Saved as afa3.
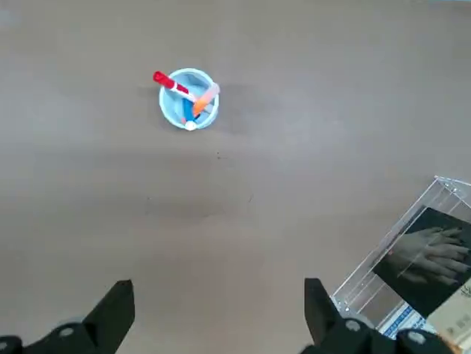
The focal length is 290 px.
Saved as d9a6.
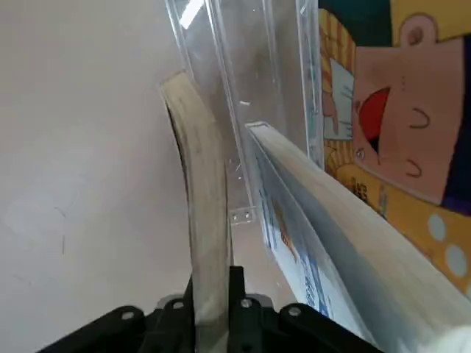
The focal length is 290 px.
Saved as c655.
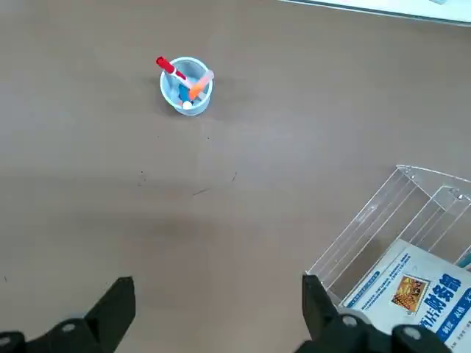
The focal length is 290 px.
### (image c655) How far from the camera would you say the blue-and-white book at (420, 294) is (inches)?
17.9 inches.

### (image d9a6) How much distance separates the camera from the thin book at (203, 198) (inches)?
4.3 inches.

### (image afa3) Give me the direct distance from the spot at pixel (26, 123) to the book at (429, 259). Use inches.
30.0 inches.

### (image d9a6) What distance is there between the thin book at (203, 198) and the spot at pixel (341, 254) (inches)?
3.0 inches.

